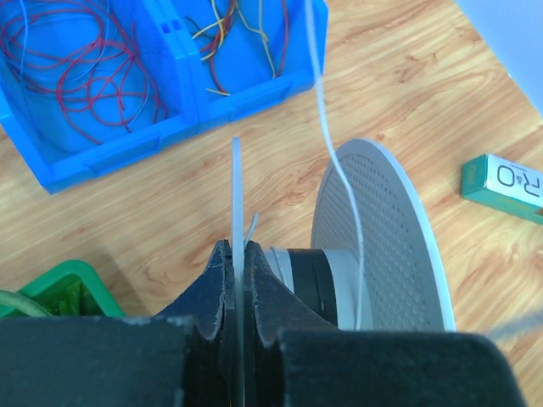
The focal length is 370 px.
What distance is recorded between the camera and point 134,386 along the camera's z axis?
0.097 feet

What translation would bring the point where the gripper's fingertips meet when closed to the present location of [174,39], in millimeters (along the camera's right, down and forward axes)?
(-69, -157, 155)

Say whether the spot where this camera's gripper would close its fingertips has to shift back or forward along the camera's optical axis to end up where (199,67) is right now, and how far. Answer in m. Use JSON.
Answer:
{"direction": "forward", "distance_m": 0.168}

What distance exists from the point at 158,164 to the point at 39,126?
124 millimetres

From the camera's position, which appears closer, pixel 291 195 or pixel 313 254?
pixel 313 254

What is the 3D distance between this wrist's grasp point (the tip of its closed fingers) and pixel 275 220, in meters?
0.261

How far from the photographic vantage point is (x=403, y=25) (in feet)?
1.785

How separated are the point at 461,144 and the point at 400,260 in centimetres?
44.1

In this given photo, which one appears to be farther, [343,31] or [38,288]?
[343,31]

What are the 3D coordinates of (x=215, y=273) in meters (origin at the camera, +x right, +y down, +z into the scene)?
(-0.017, 0.021, 0.107)

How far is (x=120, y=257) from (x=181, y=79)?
180 millimetres

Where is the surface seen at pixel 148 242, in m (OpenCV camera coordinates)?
(-0.125, 0.039, 0.363)

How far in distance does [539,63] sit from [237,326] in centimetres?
71.4

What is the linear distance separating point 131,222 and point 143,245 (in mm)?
27

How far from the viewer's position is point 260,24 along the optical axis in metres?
0.444

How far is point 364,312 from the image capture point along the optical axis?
0.159 meters

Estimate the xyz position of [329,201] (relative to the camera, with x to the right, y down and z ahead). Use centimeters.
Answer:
(3.2, -0.1, 20.8)

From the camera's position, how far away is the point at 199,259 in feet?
1.224

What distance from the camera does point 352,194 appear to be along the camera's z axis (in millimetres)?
181

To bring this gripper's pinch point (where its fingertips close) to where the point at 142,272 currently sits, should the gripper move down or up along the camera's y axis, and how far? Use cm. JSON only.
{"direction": "down", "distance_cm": 5.0}

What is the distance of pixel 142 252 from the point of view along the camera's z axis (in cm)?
35.9

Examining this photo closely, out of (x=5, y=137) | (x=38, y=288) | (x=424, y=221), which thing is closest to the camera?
(x=424, y=221)

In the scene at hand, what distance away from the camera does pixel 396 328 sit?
0.140 metres

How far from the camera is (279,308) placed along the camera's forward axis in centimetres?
8.5

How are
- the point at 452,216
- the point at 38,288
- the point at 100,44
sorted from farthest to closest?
the point at 452,216
the point at 100,44
the point at 38,288

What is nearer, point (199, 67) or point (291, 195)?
point (199, 67)
